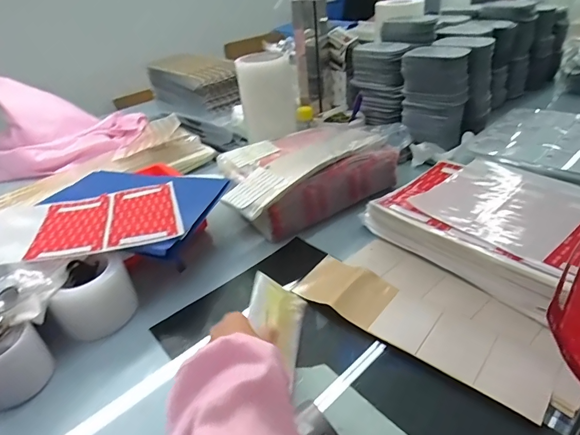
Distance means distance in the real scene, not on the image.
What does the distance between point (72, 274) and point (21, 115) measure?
2.376 feet

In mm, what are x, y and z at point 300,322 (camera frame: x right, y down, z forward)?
(14, 142, 531)

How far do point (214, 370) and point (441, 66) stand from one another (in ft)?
2.642

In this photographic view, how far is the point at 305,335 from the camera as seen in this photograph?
20.60 inches

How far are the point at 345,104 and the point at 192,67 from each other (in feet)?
2.071

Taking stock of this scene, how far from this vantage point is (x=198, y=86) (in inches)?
48.96

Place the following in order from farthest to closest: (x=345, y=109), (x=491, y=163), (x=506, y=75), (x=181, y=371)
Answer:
1. (x=506, y=75)
2. (x=345, y=109)
3. (x=491, y=163)
4. (x=181, y=371)

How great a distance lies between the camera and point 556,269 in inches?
18.67

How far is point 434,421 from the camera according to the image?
572 millimetres

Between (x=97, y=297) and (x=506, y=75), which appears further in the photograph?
(x=506, y=75)

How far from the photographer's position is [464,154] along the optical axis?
2.700 ft

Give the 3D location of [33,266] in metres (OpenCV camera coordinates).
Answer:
(-0.350, 0.066, 0.532)

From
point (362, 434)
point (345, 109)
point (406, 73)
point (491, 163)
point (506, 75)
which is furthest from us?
point (506, 75)

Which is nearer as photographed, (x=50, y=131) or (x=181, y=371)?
(x=181, y=371)

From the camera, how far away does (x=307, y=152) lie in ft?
2.451

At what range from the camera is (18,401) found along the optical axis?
0.483m

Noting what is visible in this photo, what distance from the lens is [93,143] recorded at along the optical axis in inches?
43.75

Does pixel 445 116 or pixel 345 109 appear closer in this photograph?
pixel 445 116

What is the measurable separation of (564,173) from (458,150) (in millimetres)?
210

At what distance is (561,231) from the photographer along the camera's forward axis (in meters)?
0.581

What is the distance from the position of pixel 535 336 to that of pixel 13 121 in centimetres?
125.7

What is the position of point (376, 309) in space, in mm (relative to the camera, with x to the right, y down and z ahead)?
(120, 128, 541)

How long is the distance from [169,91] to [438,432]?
132.0 cm
